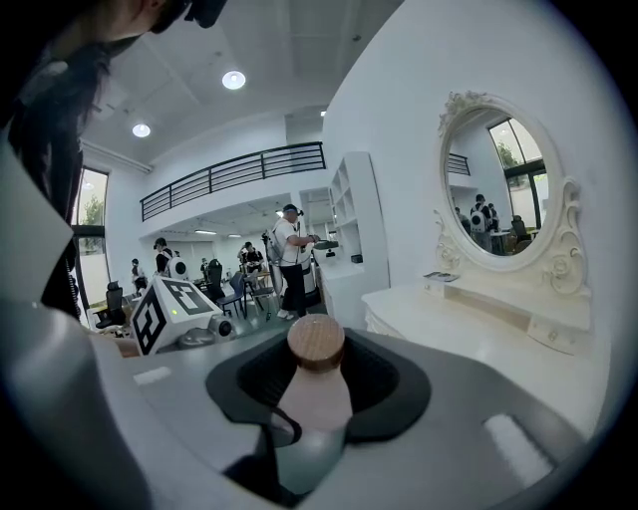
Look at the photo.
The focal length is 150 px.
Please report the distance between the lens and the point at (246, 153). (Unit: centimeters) 344 cm
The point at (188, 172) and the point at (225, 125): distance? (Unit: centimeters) 182 cm
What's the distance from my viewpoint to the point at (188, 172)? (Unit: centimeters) 338 cm
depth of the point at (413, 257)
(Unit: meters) 0.95 m
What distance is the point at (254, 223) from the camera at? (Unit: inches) 190 in
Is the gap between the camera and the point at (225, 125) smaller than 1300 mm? no
